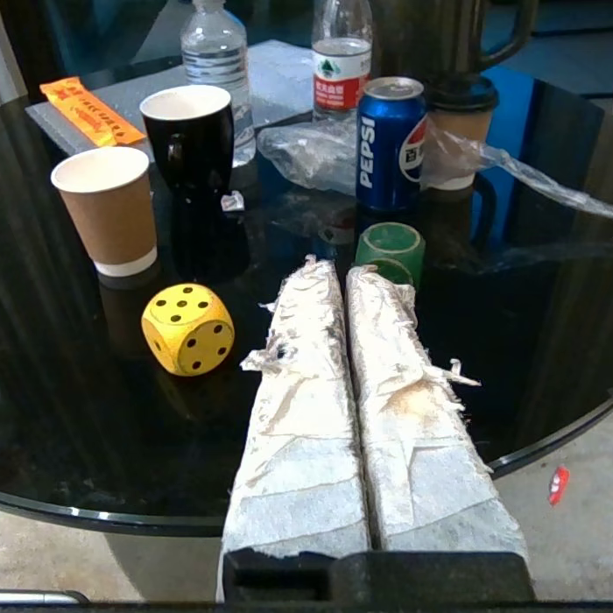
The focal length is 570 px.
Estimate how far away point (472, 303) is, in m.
0.460
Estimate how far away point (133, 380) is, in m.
0.412
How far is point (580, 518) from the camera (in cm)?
76.6
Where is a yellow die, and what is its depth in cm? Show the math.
Position in the image: (186, 320)
Edge pixels: (167, 287), (209, 370)
Span in the image = √((209 − 167)² + (370 − 287)²) = 93 px
Actual span ≈ 6.7 cm
Depth = focal length × actual span ÷ span in the image = 570 × 6.7 ÷ 93 = 41.1 cm
